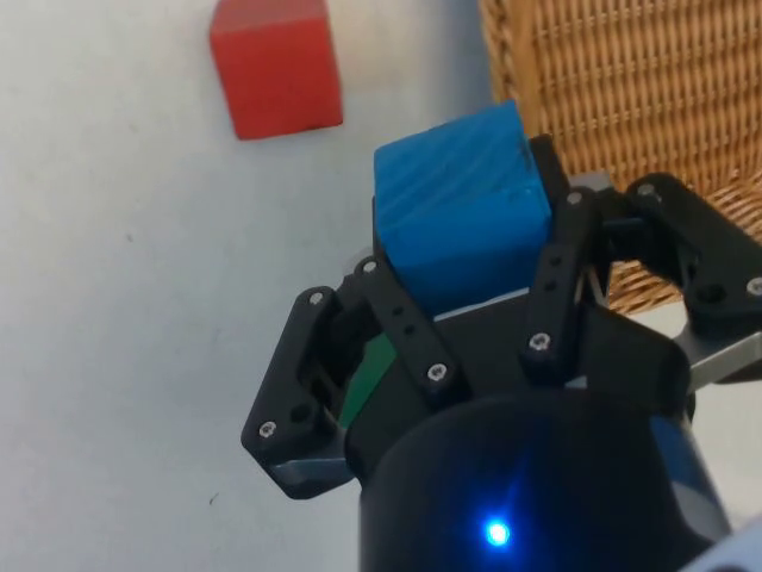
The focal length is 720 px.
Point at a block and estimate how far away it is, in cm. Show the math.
Location: (270, 44)
Edge pixels: (219, 73), (334, 53)
Size in the image = √((334 - 219)² + (73 - 53)²) = 117 px
Actual size ≈ 5.0 cm
Distance = focal length × actual size / size in the image = 720 × 5.0 / 117 = 30.8 cm
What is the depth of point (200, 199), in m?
0.406
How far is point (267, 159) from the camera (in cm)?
39.3
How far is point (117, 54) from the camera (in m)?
0.353
